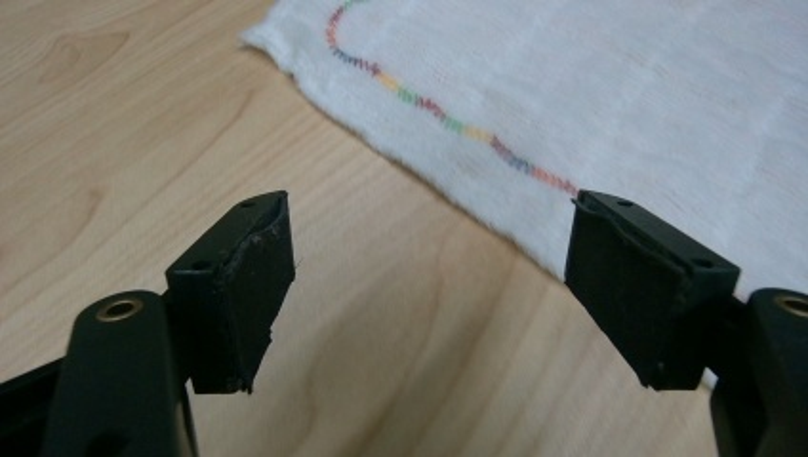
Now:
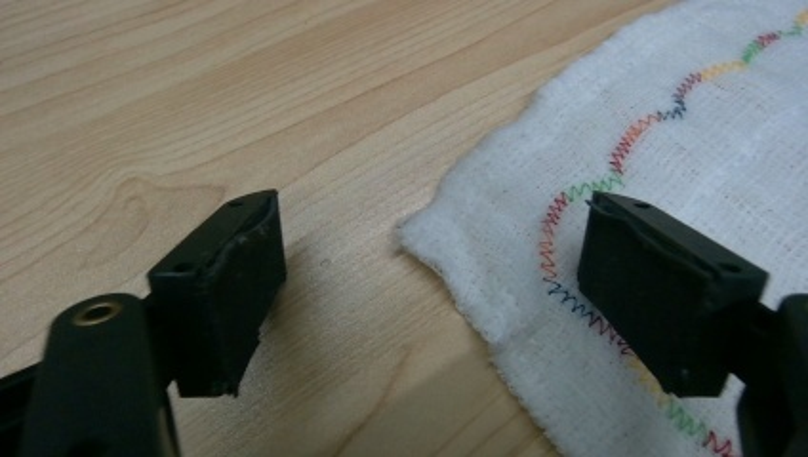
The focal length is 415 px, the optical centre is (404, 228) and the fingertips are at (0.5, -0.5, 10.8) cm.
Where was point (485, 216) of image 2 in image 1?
[293, 20]
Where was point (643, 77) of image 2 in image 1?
out of view
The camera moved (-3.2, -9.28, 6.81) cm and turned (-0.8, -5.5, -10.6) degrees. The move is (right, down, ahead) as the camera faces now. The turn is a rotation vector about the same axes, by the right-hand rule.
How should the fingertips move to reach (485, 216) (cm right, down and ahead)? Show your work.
Match in image 1: (293, 20)
Lens distortion: small
With the camera's turn undone = (293, 20) rotated by (0.8, 5.5, 10.6) degrees = (374, 3)
Shift in y = 3 - 216 = -213 px
Pixels from centre = 3 - 228 = -225 px
Depth = (focal length * move down - pixels from centre * move ahead) / shift = (415 * (-9.28) - (-225) * 6.81) / (-213) = (-3851.2 - (-1532.25)) / (-213) = -2318.95 / (-213) = 10.9 cm
Right of the camera = (x - centre x) * depth / focal length = (485 - 404) * 10.9 / 415 = 2.1 cm
Down from the camera = (y - centre y) * depth / focal length = (216 - 228) * 10.9 / 415 = -0.3 cm
From the fingertips = (right, down, depth) - fingertips = (2.1, -0.3, 10.9) - (0.5, -0.5, 10.8) = (1.6, 0.2, 0.1) cm
If I closed now, would that point be between the fingertips? yes
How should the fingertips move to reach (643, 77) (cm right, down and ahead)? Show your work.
Match in image 1: out of view, so can't triangulate
Estimated depth ~ 13.2 cm
Right of the camera = (x - centre x) * depth / focal length = (643 - 404) * 13.2 / 415 = 7.6 cm
Down from the camera = (y - centre y) * depth / focal length = (77 - 228) * 13.2 / 415 = -4.8 cm
From the fingertips = (right, down, depth) - fingertips = (7.6, -4.8, 13.2) - (0.5, -0.5, 10.8) = (7.1, -4.3, 2.4) cm
If I closed now, would that point be between the fingertips? no
